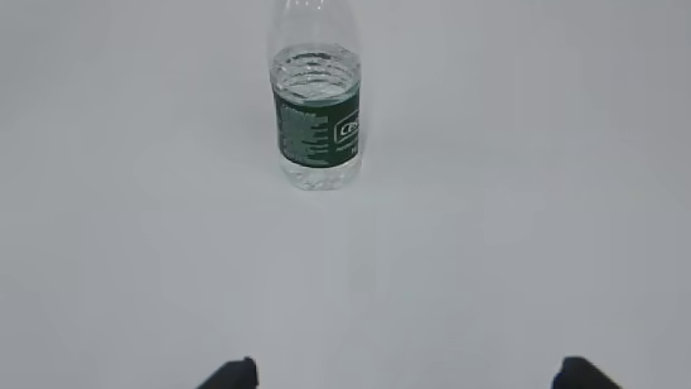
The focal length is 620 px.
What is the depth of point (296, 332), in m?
0.38
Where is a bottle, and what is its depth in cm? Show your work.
Pixel: (315, 63)
Edge pixels: (272, 80), (360, 78)
Size in the image = √((360 - 272)² + (80 - 78)²) = 88 px
Physical size ≈ 5.6 cm
Depth = focal length · physical size / size in the image = 620 · 5.6 / 88 = 39.5 cm
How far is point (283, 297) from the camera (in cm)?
39.5
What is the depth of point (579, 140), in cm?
50.8
